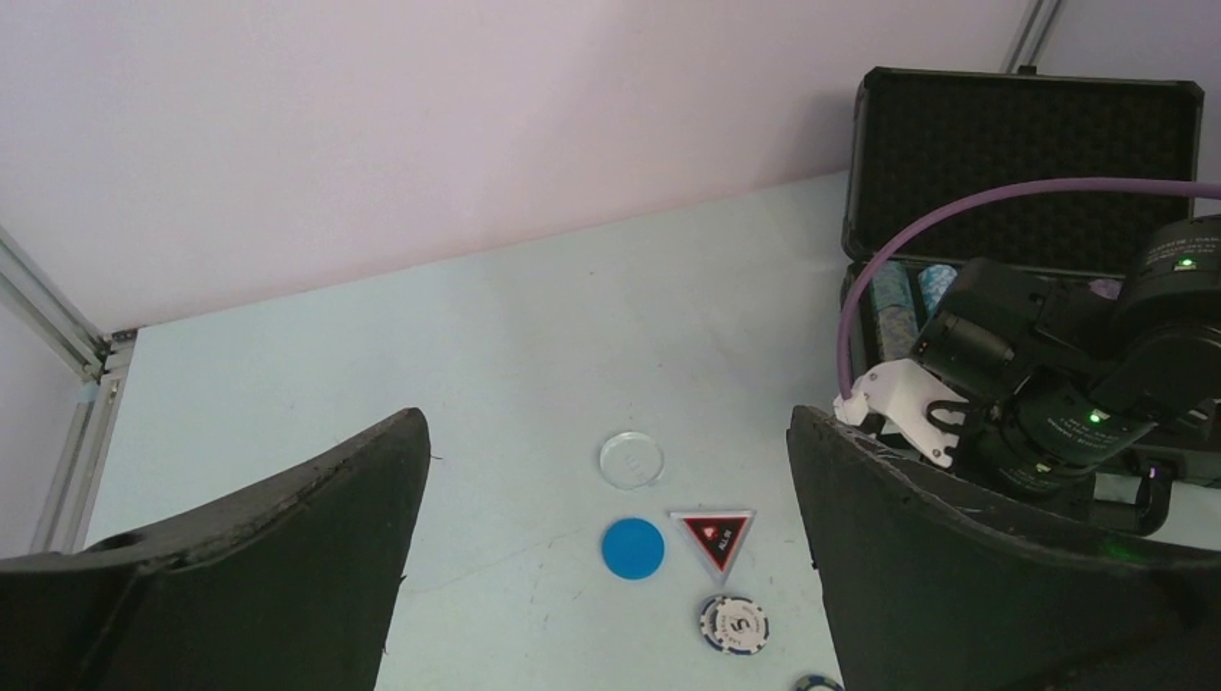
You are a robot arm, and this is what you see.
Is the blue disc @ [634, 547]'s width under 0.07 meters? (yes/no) Yes.
